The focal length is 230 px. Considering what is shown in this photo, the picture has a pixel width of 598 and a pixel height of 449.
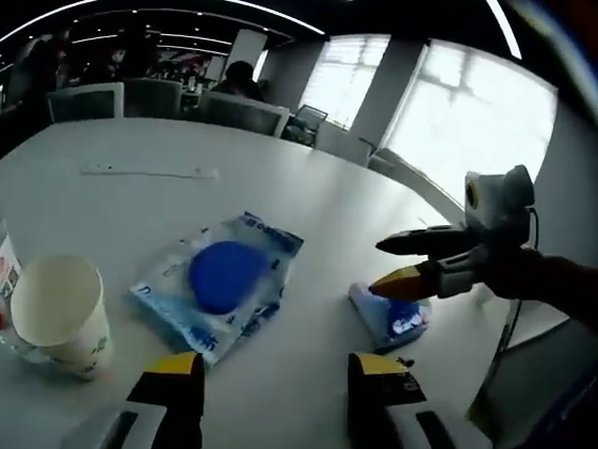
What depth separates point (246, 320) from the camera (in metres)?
0.21

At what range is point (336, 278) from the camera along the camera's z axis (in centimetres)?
31.2

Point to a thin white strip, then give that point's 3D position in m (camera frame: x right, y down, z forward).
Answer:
(148, 172), at (-0.306, -0.117, 0.386)

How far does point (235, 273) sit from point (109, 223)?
0.697ft

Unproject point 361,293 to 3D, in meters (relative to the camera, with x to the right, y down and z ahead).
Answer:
(0.085, 0.090, 0.283)

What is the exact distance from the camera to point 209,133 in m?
0.71

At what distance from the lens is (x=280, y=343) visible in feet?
0.68

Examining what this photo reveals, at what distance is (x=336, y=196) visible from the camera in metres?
0.56

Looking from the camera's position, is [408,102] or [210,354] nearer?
[210,354]

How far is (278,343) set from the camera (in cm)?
20.5

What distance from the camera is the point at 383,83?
2.60 meters

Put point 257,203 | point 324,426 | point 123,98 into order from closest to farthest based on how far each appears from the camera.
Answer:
point 324,426 → point 257,203 → point 123,98

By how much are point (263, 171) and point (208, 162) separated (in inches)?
5.44

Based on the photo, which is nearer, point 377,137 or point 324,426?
point 324,426

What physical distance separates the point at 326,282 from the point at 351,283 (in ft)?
0.14

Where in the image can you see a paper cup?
(60, 316)

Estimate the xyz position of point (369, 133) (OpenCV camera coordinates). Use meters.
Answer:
(0.985, -1.286, 2.898)

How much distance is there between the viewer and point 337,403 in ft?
0.54

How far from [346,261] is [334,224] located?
0.10 metres
